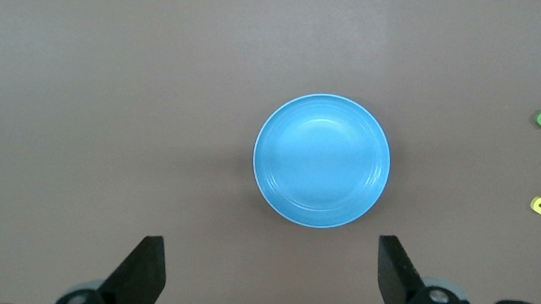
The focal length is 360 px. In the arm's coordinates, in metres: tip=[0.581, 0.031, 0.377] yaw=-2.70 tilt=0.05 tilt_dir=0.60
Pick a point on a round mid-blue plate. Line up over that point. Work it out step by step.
Round mid-blue plate: pixel (323, 154)
Where the gripper would land: (300, 124)
Gap right in the image ≈ 0.031 m
Gap up in the image ≈ -0.046 m
Image right, in the arm's axes = (cos(yaw), sin(yaw)) = (cos(-2.70), sin(-2.70)) = (-0.904, -0.427)
Image up, in the arm's axes = (-sin(yaw), cos(yaw)) = (0.427, -0.904)
Move = gap right × image right + gap up × image up = 0.031 × (-0.904, -0.427) + (-0.046) × (0.427, -0.904) = (-0.048, 0.028) m
New position = tip + move = (0.581, 0.031) + (-0.048, 0.028) = (0.533, 0.059) m
Distance to move = √((-0.048)² + 0.028²) = 0.056 m
Lined up before moving (within 0.02 m)? 0.056 ≥ 0.02, so no
